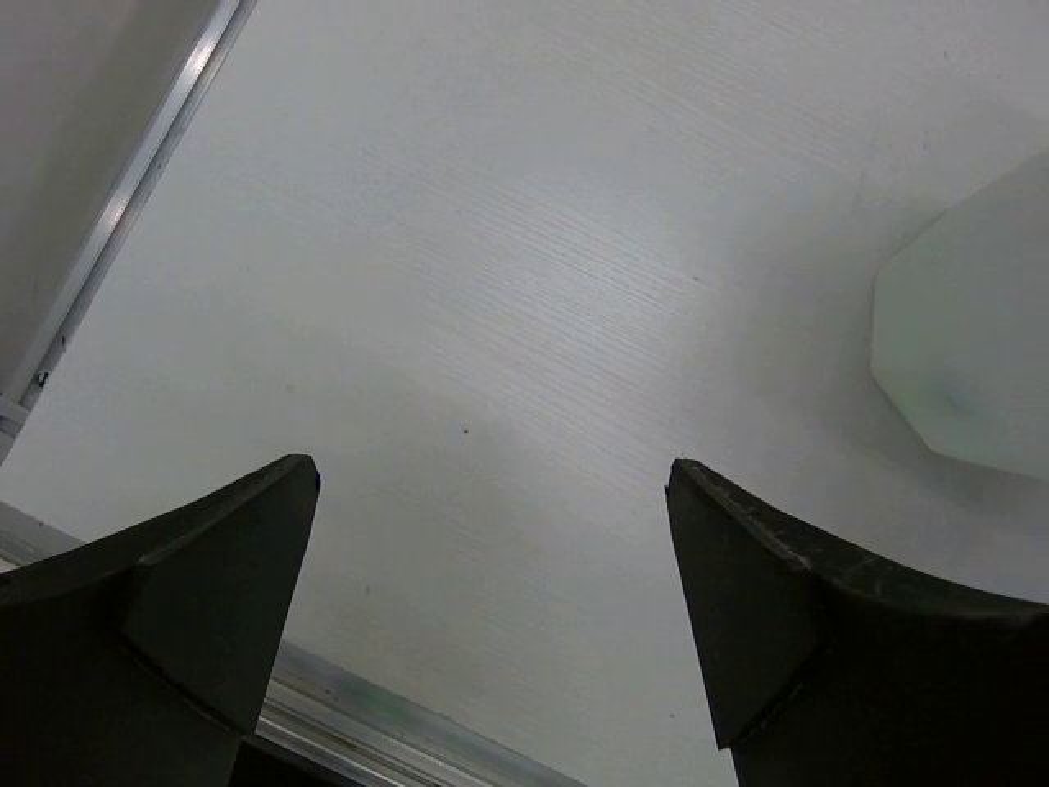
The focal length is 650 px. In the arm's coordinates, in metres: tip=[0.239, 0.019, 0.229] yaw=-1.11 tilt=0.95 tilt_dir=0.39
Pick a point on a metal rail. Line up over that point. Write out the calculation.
Metal rail: pixel (377, 722)
Where the gripper would land: (467, 452)
Error right in the picture ≈ -0.050 m
Error up in the picture ≈ -0.155 m
Picture right, in the arm's axes = (cos(yaw), sin(yaw)) = (cos(-1.11), sin(-1.11)) = (0.445, -0.896)
Picture up, in the arm's axes = (-sin(yaw), cos(yaw)) = (0.896, 0.445)
Move = error right * picture right + error up * picture up = -0.050 * (0.445, -0.896) + (-0.155) * (0.896, 0.445) = (-0.161, -0.024) m
Target = tip + move = (0.239, 0.019) + (-0.161, -0.024) = (0.078, -0.005) m
Length of the move = sqrt((-0.161)^2 + (-0.024)^2) = 0.163 m
Lined up to begin with (within 0.02 m)? 0.163 >= 0.02, so no
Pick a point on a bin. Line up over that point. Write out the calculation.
Bin: pixel (971, 336)
Where the gripper would land: (467, 452)
Error right in the picture ≈ 0.237 m
Error up in the picture ≈ 0.057 m
Picture right, in the arm's axes = (cos(yaw), sin(yaw)) = (cos(-1.11), sin(-1.11)) = (0.445, -0.896)
Picture up, in the arm's axes = (-sin(yaw), cos(yaw)) = (0.896, 0.445)
Move = error right * picture right + error up * picture up = 0.237 * (0.445, -0.896) + 0.057 * (0.896, 0.445) = (0.157, -0.187) m
Target = tip + move = (0.239, 0.019) + (0.157, -0.187) = (0.396, -0.168) m
Length of the move = sqrt(0.157^2 + (-0.187)^2) = 0.244 m
Lined up to begin with (within 0.02 m)? 0.244 >= 0.02, so no
